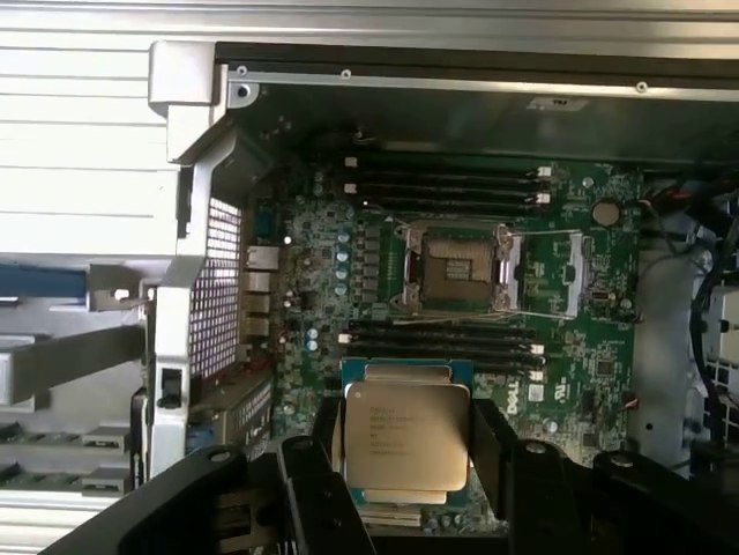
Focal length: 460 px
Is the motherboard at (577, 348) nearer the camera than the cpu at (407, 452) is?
nope
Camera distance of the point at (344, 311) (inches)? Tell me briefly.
The point at (344, 311) appears at a camera distance of 14.5 inches.
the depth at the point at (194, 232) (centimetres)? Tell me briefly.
The point at (194, 232) has a depth from the camera of 23.5 centimetres.
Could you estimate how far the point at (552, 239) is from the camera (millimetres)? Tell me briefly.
Relative to the camera, the point at (552, 239) sits at a depth of 363 millimetres.
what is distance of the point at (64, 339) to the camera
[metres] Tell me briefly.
The point at (64, 339) is at a depth of 0.306 metres.
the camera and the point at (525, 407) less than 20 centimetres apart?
nope
